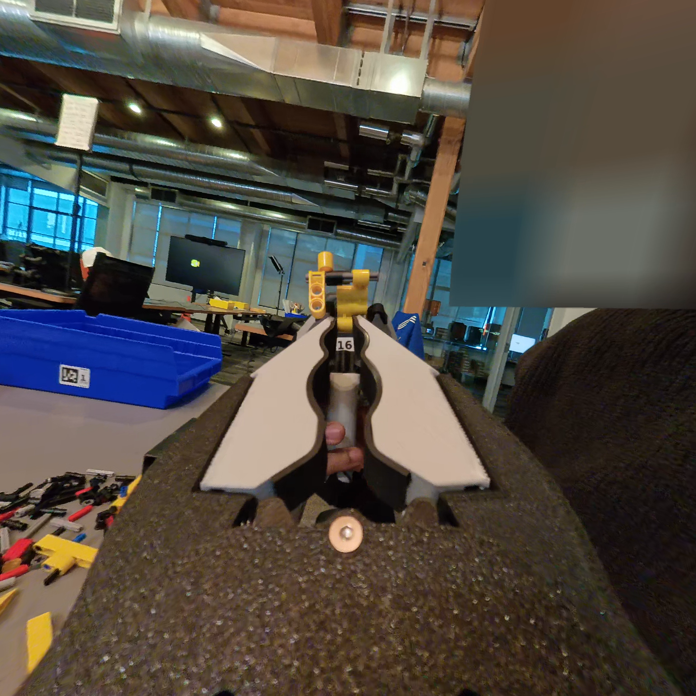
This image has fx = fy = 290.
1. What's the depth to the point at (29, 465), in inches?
The point at (29, 465) sits about 10.9 inches away.
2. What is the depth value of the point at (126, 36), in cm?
213.2 centimetres from the camera.
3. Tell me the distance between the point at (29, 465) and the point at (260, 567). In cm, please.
It comes to 37.6 centimetres.
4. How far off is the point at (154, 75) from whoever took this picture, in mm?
Depth: 2452 millimetres.
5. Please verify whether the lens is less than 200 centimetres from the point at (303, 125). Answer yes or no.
no
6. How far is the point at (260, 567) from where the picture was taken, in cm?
About 4.8 centimetres.
